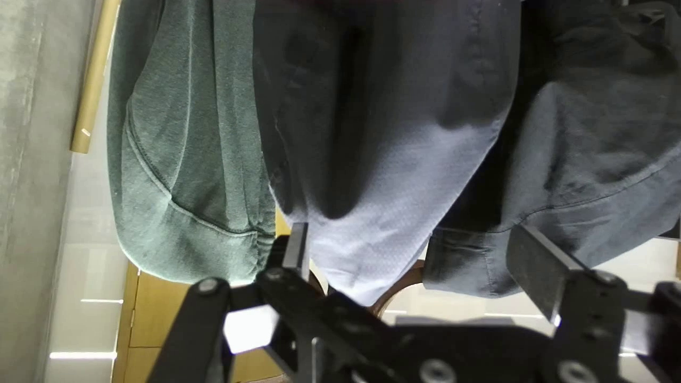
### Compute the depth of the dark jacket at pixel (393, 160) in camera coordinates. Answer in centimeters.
~14.4 centimeters

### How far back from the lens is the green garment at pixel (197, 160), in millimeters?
~298 millimeters

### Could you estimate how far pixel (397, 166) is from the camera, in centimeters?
~14.4 centimeters

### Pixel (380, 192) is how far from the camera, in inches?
~5.8 inches

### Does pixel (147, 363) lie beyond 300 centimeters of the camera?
no

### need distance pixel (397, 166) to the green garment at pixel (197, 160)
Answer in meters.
~0.208 meters

